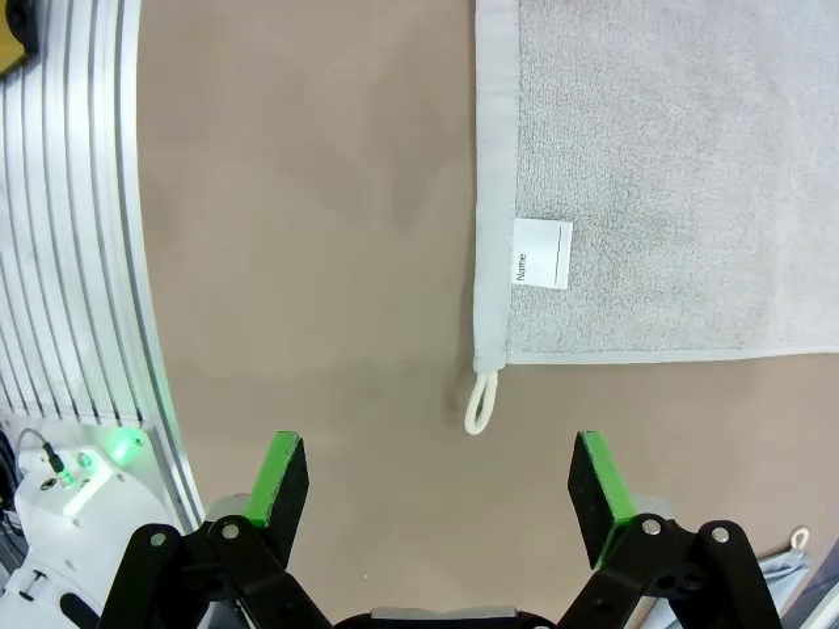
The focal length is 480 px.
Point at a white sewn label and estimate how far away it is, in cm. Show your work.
Pixel: (540, 252)
Endpoints: (538, 286), (543, 221)
Apparent size = √((543 − 538)² + (286 − 221)²) = 65 px
True size ≈ 3.1 cm
Depth = focal length × true size / apparent size = 480 × 3.1 / 65 = 22.9 cm
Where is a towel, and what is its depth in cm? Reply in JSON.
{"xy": [669, 169], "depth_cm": 20.0}
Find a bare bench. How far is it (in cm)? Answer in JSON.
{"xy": [315, 197], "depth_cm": 20.4}
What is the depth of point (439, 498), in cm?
26.8
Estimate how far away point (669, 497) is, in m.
0.276
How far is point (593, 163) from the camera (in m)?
0.199
